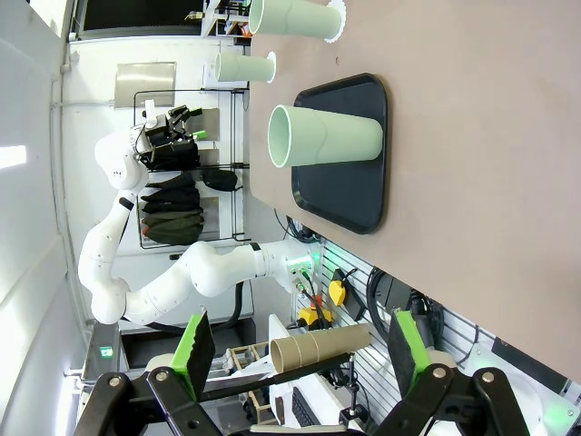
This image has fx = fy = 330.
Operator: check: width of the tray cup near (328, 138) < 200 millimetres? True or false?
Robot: true
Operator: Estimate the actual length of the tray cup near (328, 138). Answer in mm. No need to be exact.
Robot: 172
